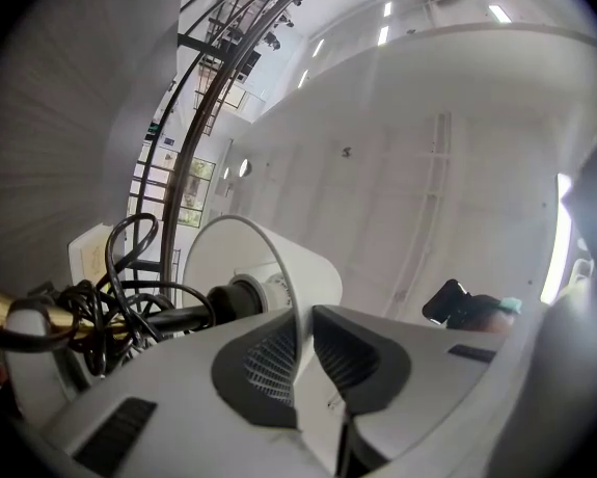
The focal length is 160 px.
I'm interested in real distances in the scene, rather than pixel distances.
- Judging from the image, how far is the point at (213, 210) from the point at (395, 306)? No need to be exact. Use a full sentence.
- The real-world distance between the point at (213, 210) and the point at (395, 306) is approximately 22 ft.
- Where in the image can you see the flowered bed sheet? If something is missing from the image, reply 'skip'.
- skip
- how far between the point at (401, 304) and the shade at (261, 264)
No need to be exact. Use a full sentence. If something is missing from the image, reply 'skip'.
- The actual distance between the point at (401, 304) and the shade at (261, 264) is close to 8 ft.
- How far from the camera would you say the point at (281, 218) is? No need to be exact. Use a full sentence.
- The distance between the lens and the point at (281, 218) is 14 ft.
